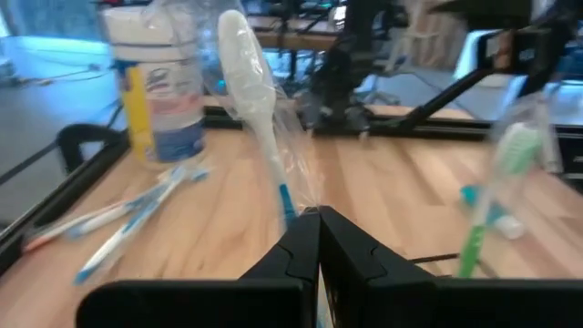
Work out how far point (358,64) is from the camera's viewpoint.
about 50.4 centimeters
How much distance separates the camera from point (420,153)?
about 54.1 centimeters
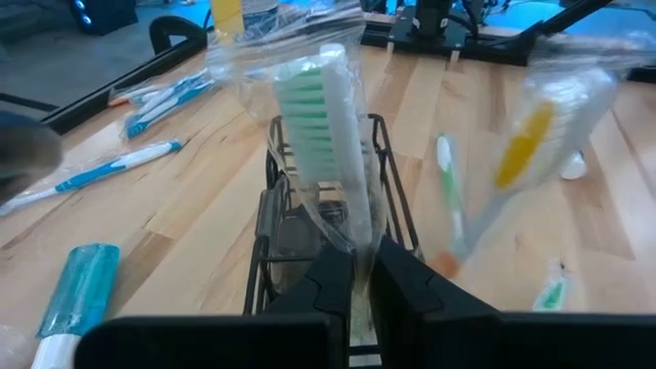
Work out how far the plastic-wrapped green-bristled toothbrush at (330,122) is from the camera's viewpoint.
about 6.8 centimeters
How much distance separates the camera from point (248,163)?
about 34.6 centimeters
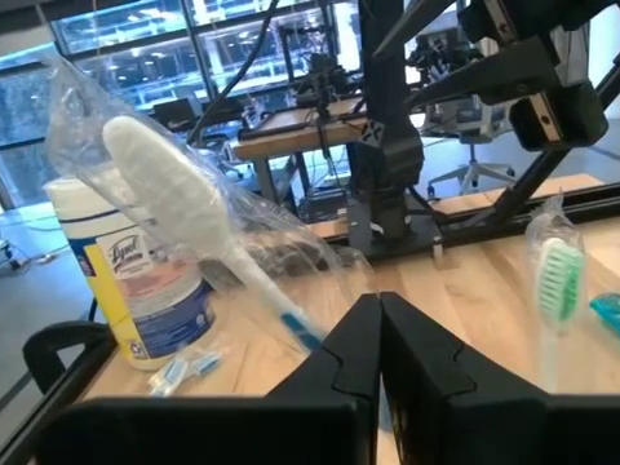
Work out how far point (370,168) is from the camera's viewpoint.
about 52.5 centimeters
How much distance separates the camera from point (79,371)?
about 47.2 centimeters
